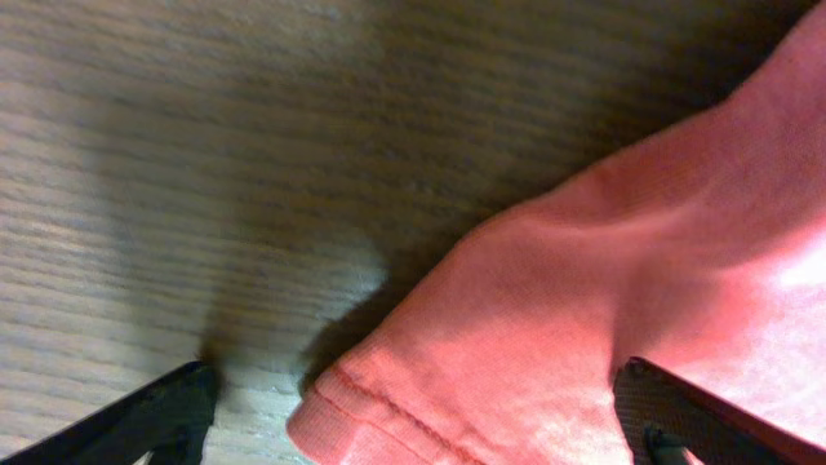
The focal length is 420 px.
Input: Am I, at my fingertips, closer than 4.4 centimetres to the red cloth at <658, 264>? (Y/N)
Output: N
